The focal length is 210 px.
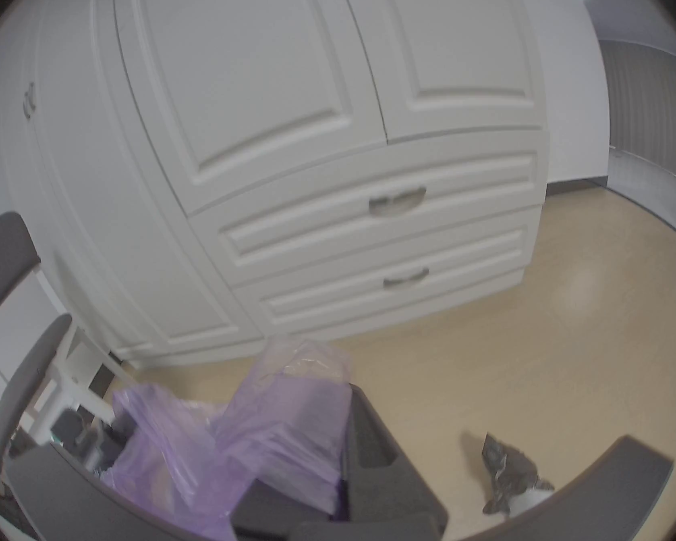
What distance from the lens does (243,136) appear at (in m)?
0.293

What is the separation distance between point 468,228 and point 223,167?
0.503m

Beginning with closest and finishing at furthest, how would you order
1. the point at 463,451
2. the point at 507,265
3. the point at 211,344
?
1. the point at 463,451
2. the point at 507,265
3. the point at 211,344

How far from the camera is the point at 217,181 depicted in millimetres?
325

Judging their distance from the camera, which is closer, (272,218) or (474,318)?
(272,218)

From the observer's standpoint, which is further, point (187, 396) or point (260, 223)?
point (187, 396)

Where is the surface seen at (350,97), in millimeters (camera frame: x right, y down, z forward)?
(21, -274, 276)

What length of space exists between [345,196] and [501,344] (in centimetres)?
50.1

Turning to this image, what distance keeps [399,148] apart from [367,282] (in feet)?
0.925

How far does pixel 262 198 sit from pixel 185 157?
16.6 cm

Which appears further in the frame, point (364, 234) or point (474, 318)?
point (474, 318)

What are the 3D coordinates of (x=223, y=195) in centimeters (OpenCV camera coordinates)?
(-20.8, -13.8, 34.0)

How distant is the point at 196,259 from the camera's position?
0.403 meters

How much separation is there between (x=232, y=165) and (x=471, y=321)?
654mm

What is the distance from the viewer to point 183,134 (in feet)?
0.887

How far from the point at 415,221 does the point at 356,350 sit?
35.6cm

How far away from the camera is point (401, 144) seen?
0.319 m

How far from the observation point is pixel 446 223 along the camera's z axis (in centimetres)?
40.3

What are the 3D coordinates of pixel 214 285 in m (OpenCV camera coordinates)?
(-0.288, 0.034, 0.444)

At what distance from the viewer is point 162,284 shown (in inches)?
16.85

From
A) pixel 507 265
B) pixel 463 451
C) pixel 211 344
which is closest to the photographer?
pixel 463 451

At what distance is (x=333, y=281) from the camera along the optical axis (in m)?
0.465

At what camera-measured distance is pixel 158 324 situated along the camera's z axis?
50.4cm
